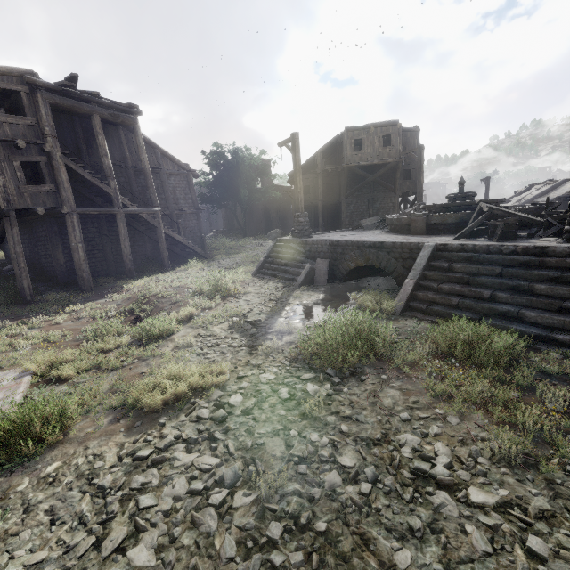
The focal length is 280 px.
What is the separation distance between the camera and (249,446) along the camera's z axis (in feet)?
11.2

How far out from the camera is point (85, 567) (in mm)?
2357

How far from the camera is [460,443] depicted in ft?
10.6

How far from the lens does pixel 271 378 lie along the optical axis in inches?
192

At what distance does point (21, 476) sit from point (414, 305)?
24.9ft

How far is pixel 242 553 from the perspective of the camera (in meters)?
2.36

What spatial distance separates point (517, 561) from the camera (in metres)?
2.12

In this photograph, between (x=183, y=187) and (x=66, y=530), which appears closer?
(x=66, y=530)

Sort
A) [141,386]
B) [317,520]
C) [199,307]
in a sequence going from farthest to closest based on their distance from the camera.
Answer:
1. [199,307]
2. [141,386]
3. [317,520]

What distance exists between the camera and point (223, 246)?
79.4 ft

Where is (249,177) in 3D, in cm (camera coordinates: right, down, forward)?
(-420, -1280, 3400)

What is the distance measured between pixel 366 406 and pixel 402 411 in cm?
46

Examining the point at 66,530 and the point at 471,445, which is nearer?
the point at 66,530

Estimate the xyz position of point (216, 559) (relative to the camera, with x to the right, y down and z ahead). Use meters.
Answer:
(-0.56, 2.25, 2.33)

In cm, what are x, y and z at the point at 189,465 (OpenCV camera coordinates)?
(-108, 204, 322)

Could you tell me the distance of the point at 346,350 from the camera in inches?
194

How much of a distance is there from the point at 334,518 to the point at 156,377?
3740 millimetres

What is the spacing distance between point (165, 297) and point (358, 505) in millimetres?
10451

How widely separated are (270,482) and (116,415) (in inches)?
108

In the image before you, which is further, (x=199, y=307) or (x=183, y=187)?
(x=183, y=187)

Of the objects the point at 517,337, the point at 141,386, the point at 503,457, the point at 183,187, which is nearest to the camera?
the point at 503,457

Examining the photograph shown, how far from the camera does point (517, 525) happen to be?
238 cm

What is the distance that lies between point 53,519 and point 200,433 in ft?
5.06
